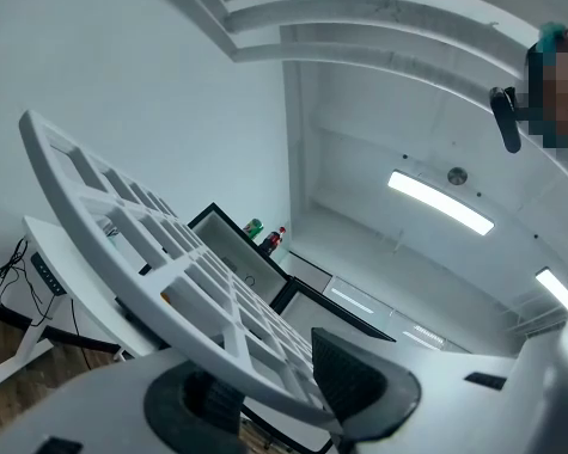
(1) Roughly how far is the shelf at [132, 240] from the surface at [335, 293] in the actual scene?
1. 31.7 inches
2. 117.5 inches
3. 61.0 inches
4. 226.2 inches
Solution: 2.
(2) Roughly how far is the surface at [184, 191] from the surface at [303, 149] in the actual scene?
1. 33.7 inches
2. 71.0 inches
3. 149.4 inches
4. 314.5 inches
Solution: 2.
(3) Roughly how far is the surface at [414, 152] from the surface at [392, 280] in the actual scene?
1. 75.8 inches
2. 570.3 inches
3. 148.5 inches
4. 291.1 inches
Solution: 1.
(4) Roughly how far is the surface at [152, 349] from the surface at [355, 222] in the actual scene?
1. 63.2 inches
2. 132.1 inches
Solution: 2.
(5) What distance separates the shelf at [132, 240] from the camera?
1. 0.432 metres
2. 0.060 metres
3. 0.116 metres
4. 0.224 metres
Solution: 2.
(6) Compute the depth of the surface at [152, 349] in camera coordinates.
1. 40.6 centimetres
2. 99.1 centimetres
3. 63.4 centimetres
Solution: 1.
